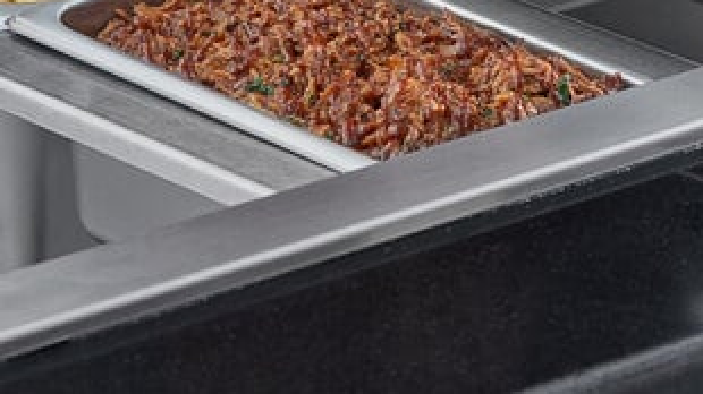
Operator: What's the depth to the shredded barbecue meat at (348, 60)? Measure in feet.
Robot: Roughly 5.7 feet from the viewpoint.
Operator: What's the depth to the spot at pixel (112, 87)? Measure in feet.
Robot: Roughly 5.6 feet from the viewpoint.
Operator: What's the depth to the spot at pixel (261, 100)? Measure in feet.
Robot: Roughly 5.6 feet from the viewpoint.
